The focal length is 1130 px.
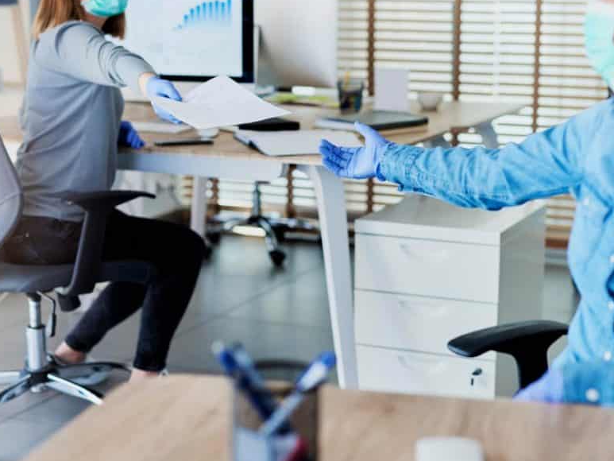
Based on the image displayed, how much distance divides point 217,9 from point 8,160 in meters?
1.14

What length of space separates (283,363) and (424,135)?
8.01 feet

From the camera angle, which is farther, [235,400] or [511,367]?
[511,367]

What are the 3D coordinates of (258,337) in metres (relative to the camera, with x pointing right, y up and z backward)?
(-0.17, -0.38, -4.06)

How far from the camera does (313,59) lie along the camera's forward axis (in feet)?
13.0

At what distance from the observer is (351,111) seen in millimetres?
3916

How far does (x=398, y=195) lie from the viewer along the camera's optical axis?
220 inches

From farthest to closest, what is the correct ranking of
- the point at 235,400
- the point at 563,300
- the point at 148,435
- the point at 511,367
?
the point at 563,300 → the point at 511,367 → the point at 148,435 → the point at 235,400

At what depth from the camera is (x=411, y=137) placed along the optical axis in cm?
341

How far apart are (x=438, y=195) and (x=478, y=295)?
1213 mm

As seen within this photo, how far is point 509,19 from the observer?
17.4 feet

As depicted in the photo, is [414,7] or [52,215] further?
[414,7]

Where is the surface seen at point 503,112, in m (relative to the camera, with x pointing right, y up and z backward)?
(0.74, 0.44, -4.19)

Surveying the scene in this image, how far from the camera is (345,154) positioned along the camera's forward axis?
7.24ft

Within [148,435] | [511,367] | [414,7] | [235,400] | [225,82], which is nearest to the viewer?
[235,400]

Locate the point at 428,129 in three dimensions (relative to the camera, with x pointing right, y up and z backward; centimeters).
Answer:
(39, 32, -358)

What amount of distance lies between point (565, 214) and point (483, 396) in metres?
2.37

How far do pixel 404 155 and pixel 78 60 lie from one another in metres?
1.19

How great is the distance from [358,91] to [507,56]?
1.62 metres

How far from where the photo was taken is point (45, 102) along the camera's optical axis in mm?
2986

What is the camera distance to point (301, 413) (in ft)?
3.34

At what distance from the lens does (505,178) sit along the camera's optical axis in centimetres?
180
